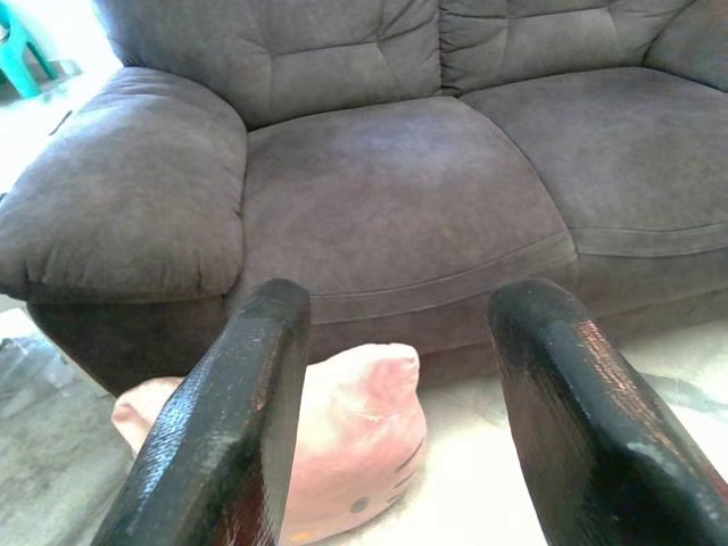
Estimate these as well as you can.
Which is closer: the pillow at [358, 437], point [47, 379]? pillow at [358, 437]
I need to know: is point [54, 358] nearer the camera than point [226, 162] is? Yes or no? No
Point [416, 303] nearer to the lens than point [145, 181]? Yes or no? No
